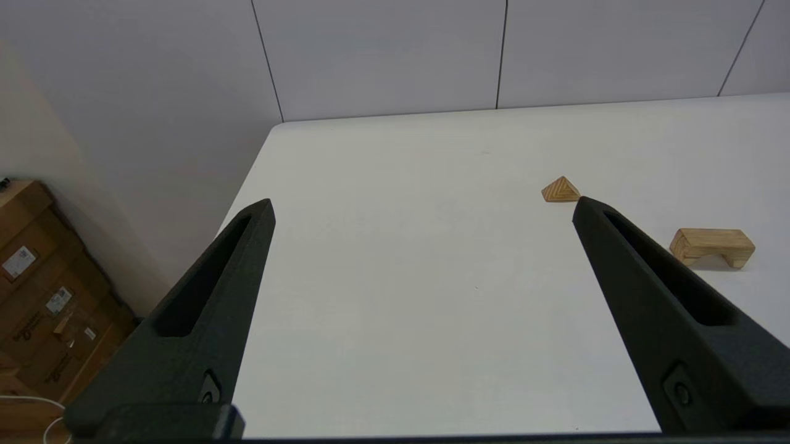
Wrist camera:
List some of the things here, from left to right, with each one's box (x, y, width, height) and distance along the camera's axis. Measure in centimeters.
brown cardboard box: [0, 180, 52, 67]; 90.5 cm
brown cardboard box: [0, 210, 69, 91]; 90.6 cm
brown cardboard box: [0, 254, 109, 113]; 104.4 cm
brown cardboard box: [0, 335, 83, 65]; 96.6 cm
brown cardboard box: [0, 233, 83, 107]; 89.3 cm
wooden triangle block: [541, 176, 39, 26]; 50.6 cm
wooden arch block: [670, 228, 85, 41]; 40.1 cm

